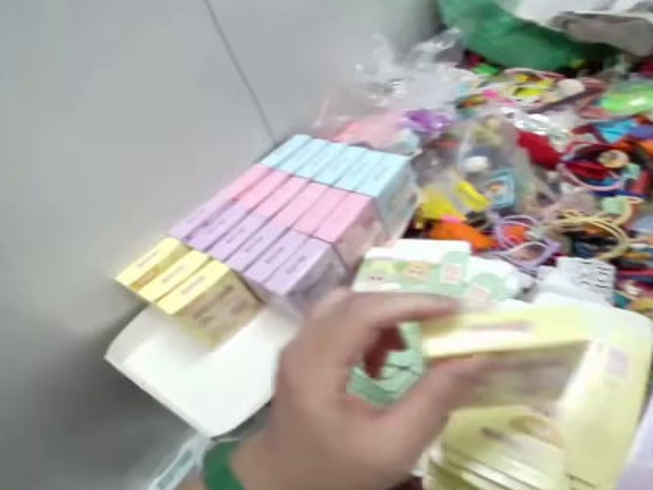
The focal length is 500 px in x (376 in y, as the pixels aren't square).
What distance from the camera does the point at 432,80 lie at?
548mm

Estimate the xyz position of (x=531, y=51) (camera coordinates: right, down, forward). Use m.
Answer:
(0.241, -0.305, 0.567)

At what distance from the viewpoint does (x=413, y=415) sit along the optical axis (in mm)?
215

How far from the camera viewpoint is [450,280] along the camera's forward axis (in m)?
0.413

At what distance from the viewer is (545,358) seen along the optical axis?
0.230 metres

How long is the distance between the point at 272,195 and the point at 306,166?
0.173ft

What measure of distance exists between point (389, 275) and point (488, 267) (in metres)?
0.078

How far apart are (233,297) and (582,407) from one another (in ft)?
0.850

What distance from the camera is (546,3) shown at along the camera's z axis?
0.487 m

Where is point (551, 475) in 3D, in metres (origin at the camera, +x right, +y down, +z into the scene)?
(0.125, 0.169, 0.335)

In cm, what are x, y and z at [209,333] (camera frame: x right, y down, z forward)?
(-10.0, 9.4, 42.9)

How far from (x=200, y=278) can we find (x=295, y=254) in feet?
0.269

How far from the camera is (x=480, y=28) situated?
586mm

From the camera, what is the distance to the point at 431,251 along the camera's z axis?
439mm

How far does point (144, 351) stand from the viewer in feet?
1.439

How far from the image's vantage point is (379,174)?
0.439 meters
